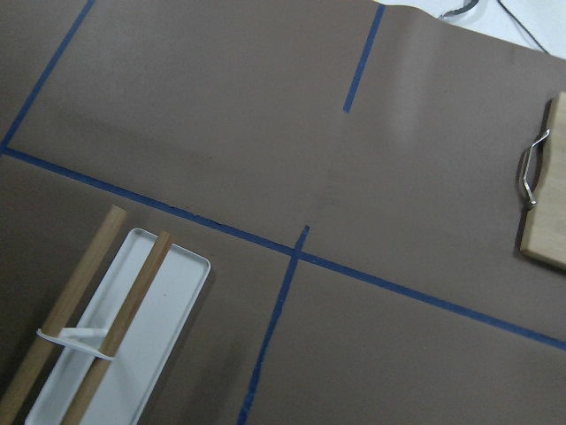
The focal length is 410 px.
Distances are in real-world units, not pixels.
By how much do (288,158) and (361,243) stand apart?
0.465 ft

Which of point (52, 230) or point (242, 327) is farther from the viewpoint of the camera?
point (52, 230)

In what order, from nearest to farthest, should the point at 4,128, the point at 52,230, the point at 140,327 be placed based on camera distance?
the point at 140,327 < the point at 52,230 < the point at 4,128

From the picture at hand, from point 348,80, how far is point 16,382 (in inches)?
19.55

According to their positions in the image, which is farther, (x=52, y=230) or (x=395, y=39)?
(x=395, y=39)

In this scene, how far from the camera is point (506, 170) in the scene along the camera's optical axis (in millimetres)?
524

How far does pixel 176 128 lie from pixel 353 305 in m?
0.317

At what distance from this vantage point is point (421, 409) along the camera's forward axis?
0.441m

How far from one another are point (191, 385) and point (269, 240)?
18.2cm

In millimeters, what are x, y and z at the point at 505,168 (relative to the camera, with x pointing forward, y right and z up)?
(524, 283, 59)

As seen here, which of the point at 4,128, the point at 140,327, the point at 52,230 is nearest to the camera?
the point at 140,327

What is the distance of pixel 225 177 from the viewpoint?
0.521 meters

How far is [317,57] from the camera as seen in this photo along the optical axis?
22.58 inches

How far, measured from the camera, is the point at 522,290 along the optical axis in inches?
18.83

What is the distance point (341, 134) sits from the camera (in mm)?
539

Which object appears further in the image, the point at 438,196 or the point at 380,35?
the point at 380,35

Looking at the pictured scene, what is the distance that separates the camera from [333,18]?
59.4 cm

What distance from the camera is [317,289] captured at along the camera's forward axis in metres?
0.479

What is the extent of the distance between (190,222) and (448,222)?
0.316 metres

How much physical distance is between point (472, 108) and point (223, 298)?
0.409 metres

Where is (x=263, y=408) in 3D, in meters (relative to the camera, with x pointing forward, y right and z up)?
(0.441, -0.022, -0.208)

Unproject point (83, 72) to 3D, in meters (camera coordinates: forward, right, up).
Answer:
(0.566, -0.276, 0.197)

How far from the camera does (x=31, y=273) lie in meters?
0.485
